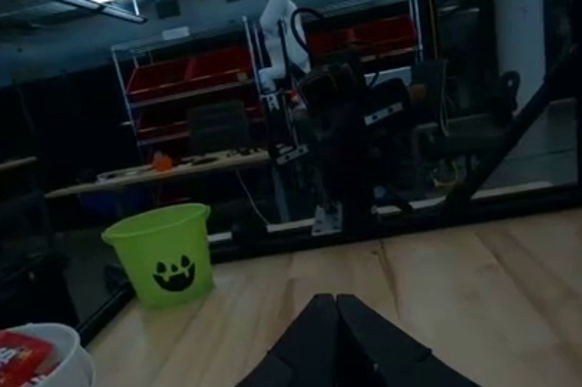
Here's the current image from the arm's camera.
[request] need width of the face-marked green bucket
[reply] 12.0 cm
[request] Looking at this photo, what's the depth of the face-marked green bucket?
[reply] 62.3 cm
